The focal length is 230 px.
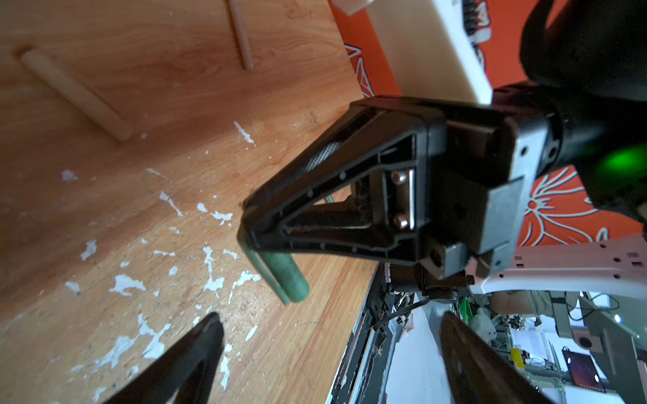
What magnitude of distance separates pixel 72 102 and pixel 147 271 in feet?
0.370

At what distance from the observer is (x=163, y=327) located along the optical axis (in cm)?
16.0

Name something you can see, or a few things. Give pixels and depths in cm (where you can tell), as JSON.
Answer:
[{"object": "tabletop", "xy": [105, 209], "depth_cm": 14.8}, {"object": "green cap", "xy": [284, 276]}]

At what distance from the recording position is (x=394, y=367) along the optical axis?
408 mm

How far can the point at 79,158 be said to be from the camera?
0.143 metres

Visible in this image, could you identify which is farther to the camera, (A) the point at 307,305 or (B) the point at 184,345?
(A) the point at 307,305

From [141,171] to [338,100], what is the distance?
353 mm

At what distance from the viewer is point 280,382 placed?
0.224 metres

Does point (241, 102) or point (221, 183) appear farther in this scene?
point (241, 102)

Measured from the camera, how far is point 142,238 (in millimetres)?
161

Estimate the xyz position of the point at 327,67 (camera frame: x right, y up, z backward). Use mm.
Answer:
(0, 227, -432)

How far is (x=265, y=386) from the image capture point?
211 mm

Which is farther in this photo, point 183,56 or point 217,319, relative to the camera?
point 183,56

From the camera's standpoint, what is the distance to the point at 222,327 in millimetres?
99

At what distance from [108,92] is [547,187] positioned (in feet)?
2.549

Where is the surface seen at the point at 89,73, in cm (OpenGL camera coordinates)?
(-16.3, 7.8, -15.5)

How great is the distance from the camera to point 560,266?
334 millimetres

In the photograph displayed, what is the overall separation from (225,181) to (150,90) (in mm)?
88
